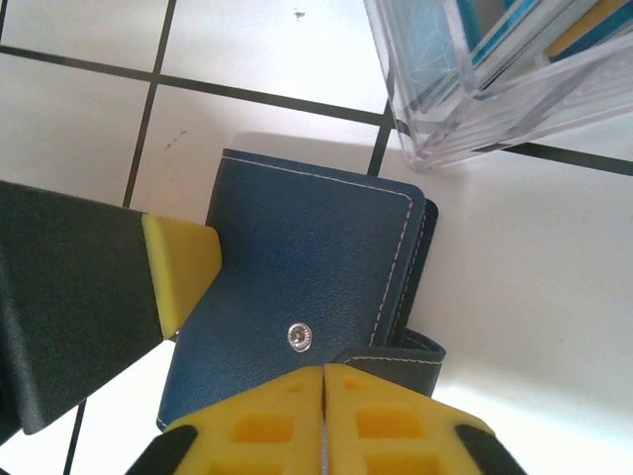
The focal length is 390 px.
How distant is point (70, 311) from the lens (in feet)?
0.298

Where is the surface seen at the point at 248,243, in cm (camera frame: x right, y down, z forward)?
(-2.2, 0.1, 12.9)

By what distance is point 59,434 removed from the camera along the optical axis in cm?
17.9

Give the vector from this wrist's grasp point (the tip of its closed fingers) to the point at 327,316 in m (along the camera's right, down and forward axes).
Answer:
(0.001, -0.012, 0.023)

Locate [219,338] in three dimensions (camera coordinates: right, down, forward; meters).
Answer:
(-0.033, 0.033, 0.131)

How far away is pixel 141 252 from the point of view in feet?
0.337

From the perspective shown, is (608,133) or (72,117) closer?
(608,133)

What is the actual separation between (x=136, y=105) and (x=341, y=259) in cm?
11.5

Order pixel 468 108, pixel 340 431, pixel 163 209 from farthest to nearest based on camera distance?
pixel 163 209 → pixel 468 108 → pixel 340 431

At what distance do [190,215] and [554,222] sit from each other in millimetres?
128

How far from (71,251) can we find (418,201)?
88 mm

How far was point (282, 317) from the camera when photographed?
0.122m

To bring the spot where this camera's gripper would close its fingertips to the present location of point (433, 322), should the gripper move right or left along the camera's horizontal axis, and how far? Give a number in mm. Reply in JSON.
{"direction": "right", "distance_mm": 36}

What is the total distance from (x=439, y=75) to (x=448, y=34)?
0.013m

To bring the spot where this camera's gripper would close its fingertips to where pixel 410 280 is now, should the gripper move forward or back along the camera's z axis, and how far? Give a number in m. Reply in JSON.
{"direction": "forward", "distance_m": 0.020}

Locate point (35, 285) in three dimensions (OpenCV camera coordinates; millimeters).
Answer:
(-62, 10, 86)

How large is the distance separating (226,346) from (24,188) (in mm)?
73

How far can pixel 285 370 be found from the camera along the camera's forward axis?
0.397 feet

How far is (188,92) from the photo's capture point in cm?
15.6

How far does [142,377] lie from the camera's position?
0.164 metres

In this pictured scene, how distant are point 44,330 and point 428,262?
10.7cm

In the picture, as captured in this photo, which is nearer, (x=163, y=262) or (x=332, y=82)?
(x=163, y=262)

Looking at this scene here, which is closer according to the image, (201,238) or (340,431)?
(340,431)

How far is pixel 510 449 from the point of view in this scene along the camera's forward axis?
11.9 centimetres

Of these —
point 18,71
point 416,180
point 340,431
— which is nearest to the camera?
point 340,431

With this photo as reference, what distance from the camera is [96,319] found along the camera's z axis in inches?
3.75

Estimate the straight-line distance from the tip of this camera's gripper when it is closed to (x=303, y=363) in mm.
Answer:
27
